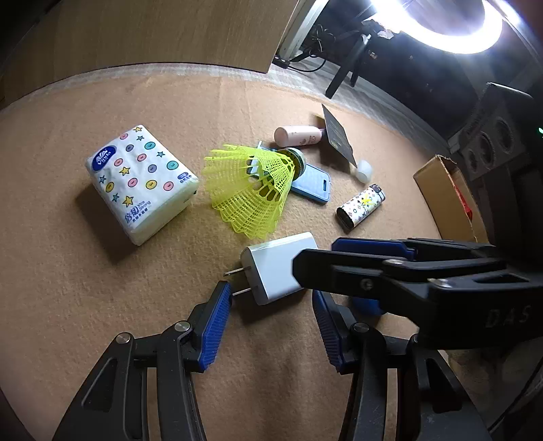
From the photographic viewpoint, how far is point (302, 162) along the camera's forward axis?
154mm

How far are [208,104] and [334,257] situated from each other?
0.202 metres

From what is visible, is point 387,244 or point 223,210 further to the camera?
point 223,210

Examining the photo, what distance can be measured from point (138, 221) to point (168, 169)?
3.8cm

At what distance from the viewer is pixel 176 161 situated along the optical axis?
11.7 centimetres

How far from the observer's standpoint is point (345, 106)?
316 millimetres

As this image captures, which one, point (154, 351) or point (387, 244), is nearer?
point (154, 351)

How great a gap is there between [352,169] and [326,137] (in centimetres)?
4.8

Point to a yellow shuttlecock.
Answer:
[251, 189]

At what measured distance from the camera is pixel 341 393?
0.122 meters

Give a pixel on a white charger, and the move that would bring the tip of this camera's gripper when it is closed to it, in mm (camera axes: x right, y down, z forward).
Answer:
(271, 267), offset (0, -14, -11)

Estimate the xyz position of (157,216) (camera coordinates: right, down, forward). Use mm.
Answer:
(-66, -9, 107)

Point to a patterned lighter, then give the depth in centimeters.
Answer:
(361,209), 18.8 centimeters

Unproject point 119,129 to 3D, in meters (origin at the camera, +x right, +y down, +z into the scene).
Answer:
(-0.142, -0.094, 0.138)

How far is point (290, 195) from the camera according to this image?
0.175 metres

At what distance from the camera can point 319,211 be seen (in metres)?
0.181

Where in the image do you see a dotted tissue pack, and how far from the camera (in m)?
(141, 181), 0.103 m

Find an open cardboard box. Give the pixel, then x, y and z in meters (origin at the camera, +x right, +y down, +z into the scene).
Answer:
(441,200), at (0.277, -0.050, 0.258)

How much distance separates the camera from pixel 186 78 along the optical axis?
0.196 metres

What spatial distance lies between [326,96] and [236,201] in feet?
0.967

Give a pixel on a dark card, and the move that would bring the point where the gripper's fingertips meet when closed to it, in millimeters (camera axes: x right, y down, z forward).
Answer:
(337, 139), offset (75, -141, 87)

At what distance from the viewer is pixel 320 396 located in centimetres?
11.7

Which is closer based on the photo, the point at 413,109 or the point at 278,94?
the point at 278,94
